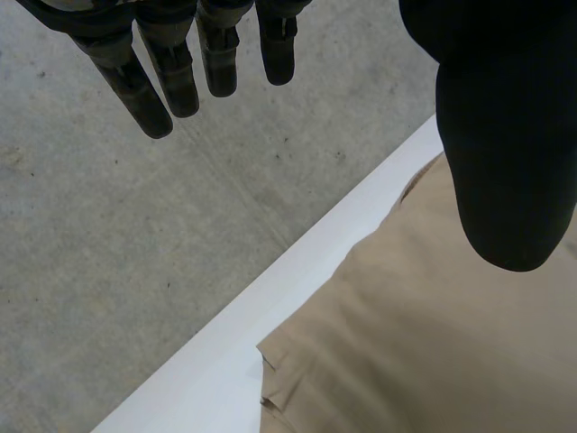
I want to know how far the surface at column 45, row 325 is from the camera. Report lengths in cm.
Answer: 55.0 centimeters
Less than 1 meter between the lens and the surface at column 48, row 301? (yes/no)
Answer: yes
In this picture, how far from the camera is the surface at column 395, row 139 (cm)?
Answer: 79.4 centimeters
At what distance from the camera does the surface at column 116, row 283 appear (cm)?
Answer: 58.7 centimeters
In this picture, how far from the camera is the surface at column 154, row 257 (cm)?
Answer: 60.9 centimeters
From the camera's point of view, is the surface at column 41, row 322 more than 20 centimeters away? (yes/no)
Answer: yes
